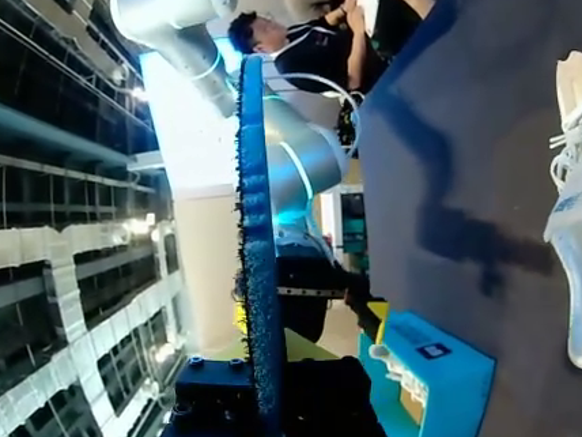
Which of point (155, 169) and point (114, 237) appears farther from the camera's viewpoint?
point (155, 169)

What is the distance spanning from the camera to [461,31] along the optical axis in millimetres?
350

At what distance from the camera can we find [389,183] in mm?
783

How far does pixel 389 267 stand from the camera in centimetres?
82.3

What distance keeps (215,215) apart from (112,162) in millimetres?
4499

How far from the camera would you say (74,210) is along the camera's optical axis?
13.958 feet

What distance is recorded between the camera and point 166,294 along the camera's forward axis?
21.285 feet

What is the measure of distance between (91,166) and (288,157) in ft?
20.029

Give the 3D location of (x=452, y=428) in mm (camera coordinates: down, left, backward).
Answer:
(347, -278, -329)

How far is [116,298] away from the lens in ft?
16.552

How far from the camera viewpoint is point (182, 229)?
232.4cm

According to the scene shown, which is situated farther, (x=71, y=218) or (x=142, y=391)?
(x=142, y=391)

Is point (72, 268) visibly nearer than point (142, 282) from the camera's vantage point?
Yes

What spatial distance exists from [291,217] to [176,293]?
7103 mm

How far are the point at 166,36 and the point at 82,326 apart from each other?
16.909 feet

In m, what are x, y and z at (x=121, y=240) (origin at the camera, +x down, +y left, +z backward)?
(0.457, 3.554, -5.302)

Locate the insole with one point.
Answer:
[256,297]

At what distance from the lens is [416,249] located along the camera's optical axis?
2.119ft
